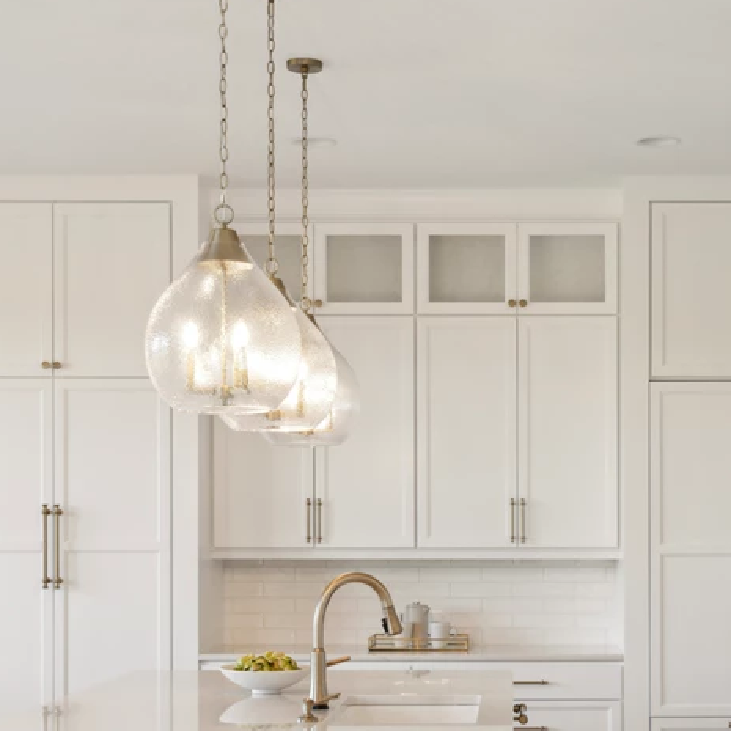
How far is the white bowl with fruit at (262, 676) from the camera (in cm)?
344.9
